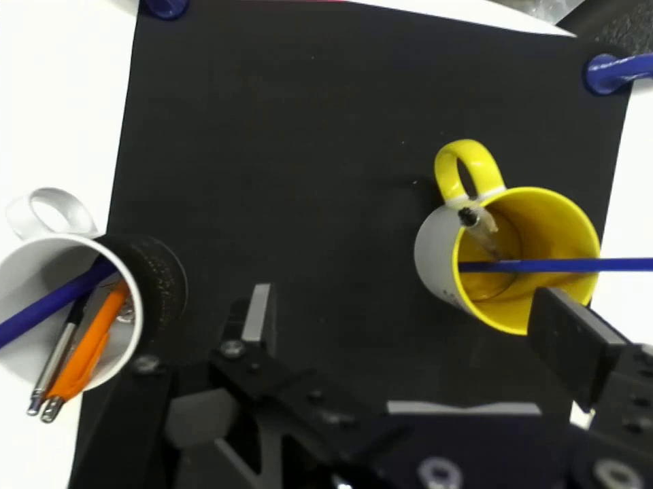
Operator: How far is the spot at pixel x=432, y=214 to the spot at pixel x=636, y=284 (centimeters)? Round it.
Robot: 17
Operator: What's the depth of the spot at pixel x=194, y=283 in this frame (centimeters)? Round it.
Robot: 35
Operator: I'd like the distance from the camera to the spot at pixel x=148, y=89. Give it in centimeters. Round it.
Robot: 34
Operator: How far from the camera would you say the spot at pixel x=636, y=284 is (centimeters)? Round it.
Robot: 36
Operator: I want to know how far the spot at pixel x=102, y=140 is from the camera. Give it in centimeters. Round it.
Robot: 34
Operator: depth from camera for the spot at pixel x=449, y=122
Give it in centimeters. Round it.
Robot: 35
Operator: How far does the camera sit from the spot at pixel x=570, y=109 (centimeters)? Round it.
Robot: 36
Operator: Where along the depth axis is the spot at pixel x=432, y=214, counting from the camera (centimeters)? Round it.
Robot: 34
